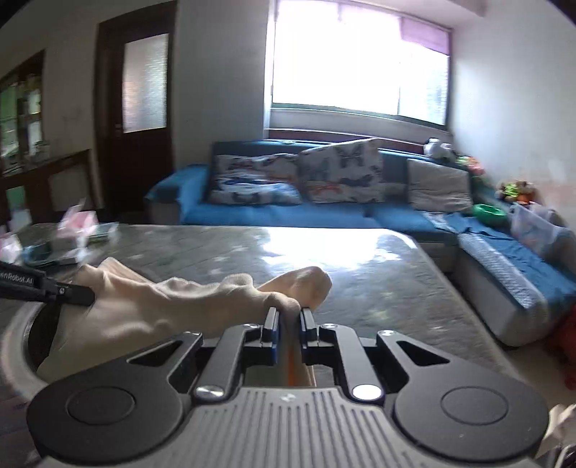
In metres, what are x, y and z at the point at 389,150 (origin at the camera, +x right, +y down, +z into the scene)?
(0.835, -0.822, 1.996)

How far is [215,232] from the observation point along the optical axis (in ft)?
1.88

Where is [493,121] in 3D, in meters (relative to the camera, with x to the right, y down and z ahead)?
(1.866, -1.174, 1.682)

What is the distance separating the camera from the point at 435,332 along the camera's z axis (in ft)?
1.05

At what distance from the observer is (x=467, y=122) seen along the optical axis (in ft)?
6.81

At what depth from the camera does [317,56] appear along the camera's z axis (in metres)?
2.16

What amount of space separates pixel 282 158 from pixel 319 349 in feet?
6.21

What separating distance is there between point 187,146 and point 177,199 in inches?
35.32

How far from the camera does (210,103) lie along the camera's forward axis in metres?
1.81

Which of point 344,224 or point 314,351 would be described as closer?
point 314,351

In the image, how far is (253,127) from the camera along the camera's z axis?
1.93 m

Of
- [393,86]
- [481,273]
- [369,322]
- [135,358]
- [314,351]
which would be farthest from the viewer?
[393,86]

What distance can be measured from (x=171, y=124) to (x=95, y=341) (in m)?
2.19

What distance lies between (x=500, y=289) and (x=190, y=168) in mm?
2072

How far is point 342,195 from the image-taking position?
181.8 centimetres

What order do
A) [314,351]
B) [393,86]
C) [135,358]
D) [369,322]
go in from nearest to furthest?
[135,358]
[314,351]
[369,322]
[393,86]

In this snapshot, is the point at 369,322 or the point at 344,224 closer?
the point at 369,322

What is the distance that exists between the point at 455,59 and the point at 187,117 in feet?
9.36

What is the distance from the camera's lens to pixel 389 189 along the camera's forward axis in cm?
195.6

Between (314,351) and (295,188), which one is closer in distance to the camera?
(314,351)

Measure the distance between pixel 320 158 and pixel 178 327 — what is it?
6.012 ft

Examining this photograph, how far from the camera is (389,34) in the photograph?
197.8cm

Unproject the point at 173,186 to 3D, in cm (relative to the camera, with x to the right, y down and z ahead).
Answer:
(-63.3, -35.2, 135.5)
